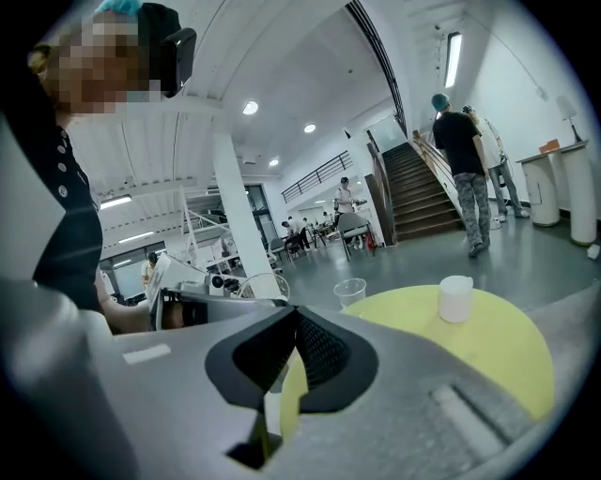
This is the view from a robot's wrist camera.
Q1. Is the camera closer to pixel (275, 145) than to pixel (395, 252)?
A1. No.

Q2. Find the distance between pixel (278, 137) and the camera. In m, please. Tell me briefly.
A2. About 5.83 m.

Q3. Is pixel (270, 159) more in the foreground than pixel (379, 118)?
A3. No.

Q4. Between pixel (275, 145) and pixel (278, 137), what's the distance in m? Tell me briefly.
A4. About 0.56 m apart.

Q5. What is the direct line distance between pixel (379, 118) and pixel (270, 159) in m? Answer in a sentence.
A5. It's about 5.82 m.

Q6. Tell me if pixel (255, 206) is beyond 4.3 m from the camera.
A6. Yes.

Q7. What is the Euclidean distance between pixel (255, 206) and pixel (395, 252) in m? Tell me briefly.
A7. ~6.93 m

Q8. Quick one: depth of pixel (258, 262) in m? Answer in a sentence.
A8. It's about 1.61 m away.

